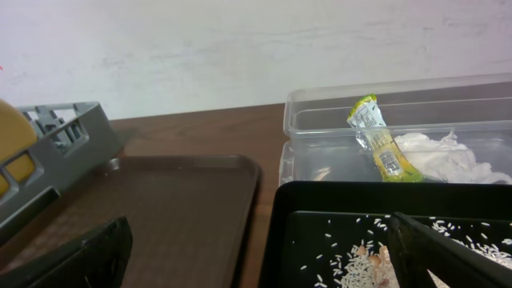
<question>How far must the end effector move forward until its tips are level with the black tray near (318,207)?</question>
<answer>about 18.1 cm</answer>
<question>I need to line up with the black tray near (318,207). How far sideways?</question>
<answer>right 7.7 cm</answer>
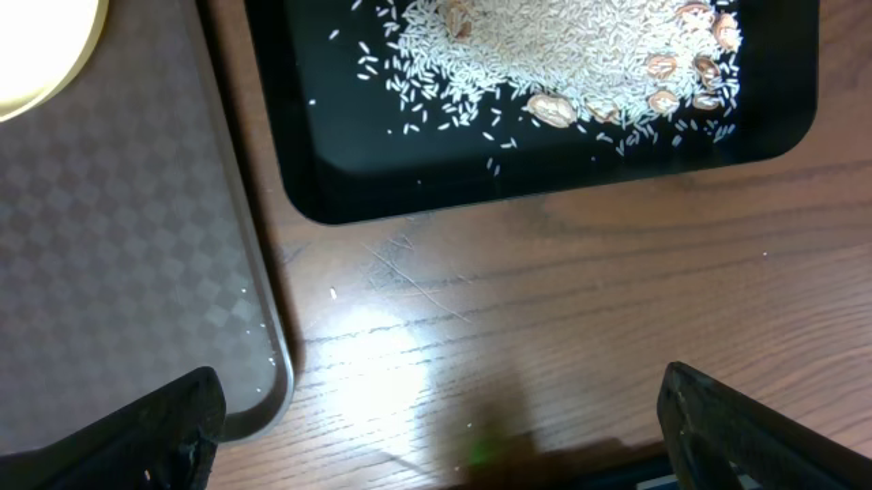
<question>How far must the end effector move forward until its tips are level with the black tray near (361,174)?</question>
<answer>about 18.2 cm</answer>
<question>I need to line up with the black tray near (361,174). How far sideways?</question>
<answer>left 4.3 cm</answer>
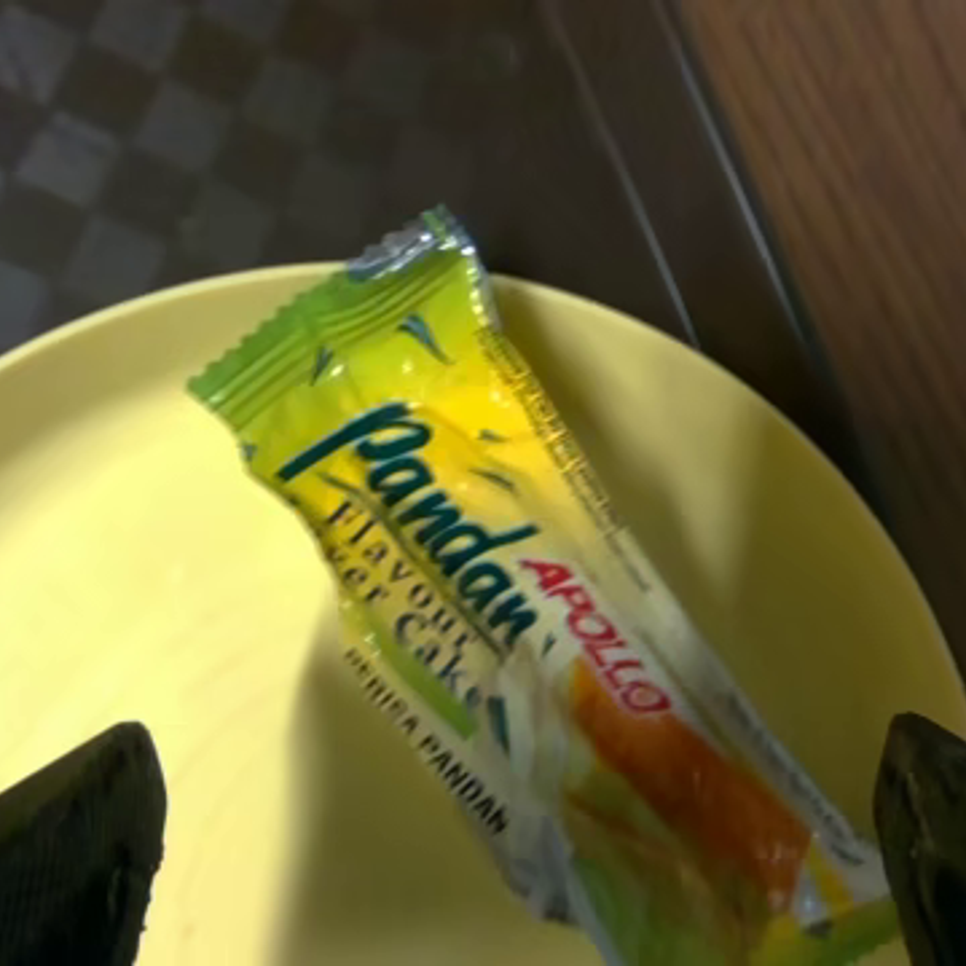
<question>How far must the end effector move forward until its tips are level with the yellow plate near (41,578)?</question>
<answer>about 3.1 cm</answer>
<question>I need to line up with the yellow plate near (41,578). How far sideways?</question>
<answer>left 6.3 cm</answer>
